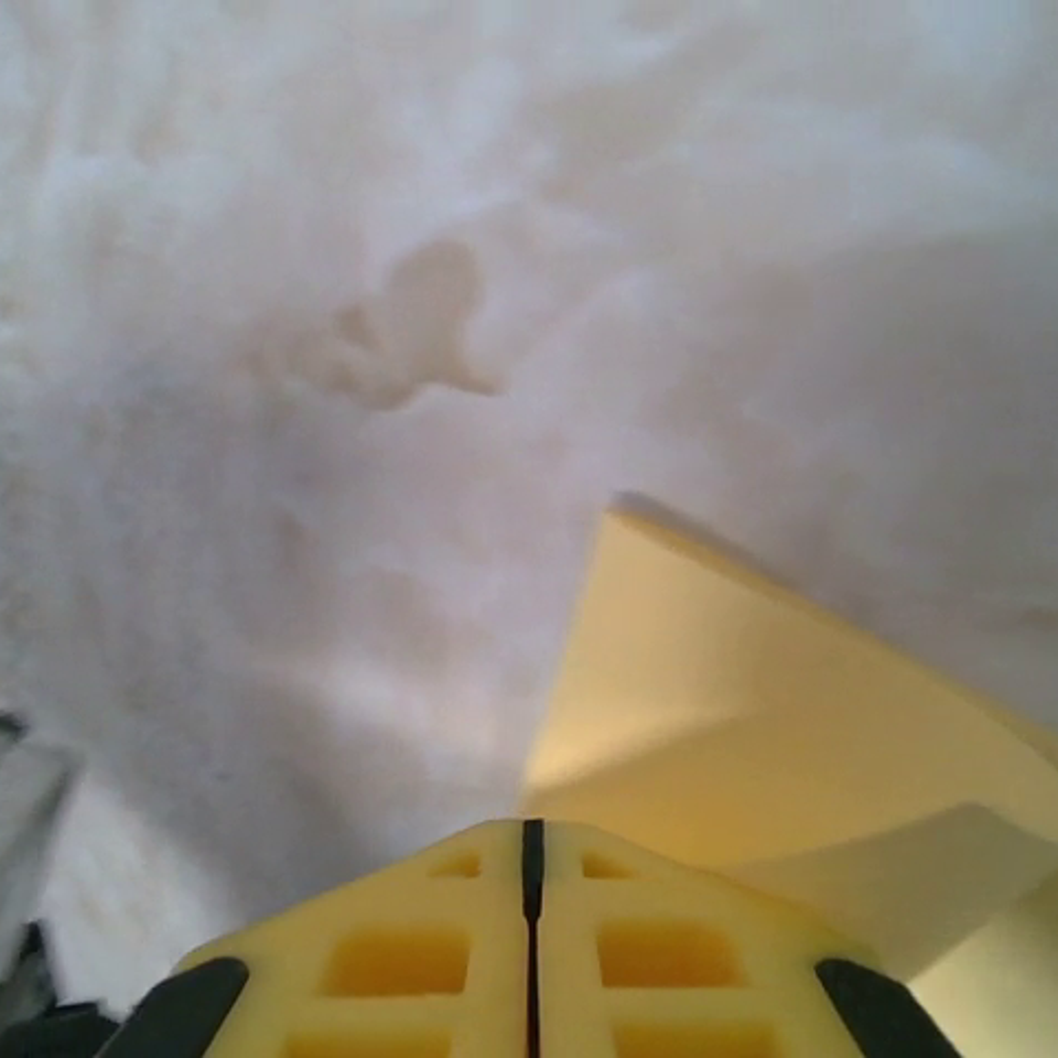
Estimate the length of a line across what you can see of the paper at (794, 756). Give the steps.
Physical size ≈ 6.7 cm
Opposite edges: (565, 655), (1053, 870)
Apparent size = √((1053 - 565)² + (870 - 655)²) = 533 px
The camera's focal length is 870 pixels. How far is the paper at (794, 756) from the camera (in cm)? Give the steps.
Depth = focal length × physical size / apparent size = 870 × 6.7 / 533 = 10.9 cm
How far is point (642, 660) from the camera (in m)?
0.12
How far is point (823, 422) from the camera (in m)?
0.10
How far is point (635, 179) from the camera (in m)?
0.12
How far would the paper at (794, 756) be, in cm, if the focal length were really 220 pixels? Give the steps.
Depth = focal length × physical size / apparent size = 220 × 6.7 / 533 = 2.8 cm
